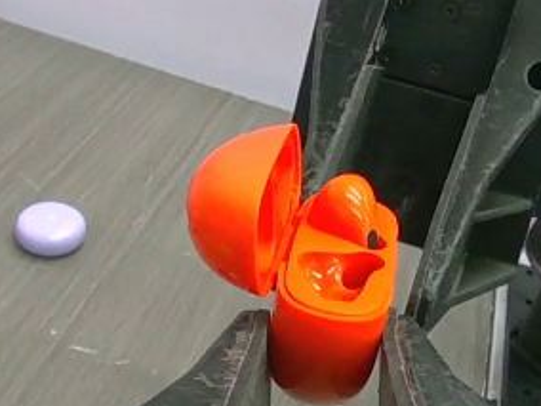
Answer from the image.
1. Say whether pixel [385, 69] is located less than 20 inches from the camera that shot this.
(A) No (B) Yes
B
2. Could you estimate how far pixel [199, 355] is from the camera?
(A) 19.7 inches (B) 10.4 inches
A
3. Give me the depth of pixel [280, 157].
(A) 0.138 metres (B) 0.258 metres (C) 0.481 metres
A
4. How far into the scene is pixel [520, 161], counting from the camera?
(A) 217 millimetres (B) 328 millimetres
A
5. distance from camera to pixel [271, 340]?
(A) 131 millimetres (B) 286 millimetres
A
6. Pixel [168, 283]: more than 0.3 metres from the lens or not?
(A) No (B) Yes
B
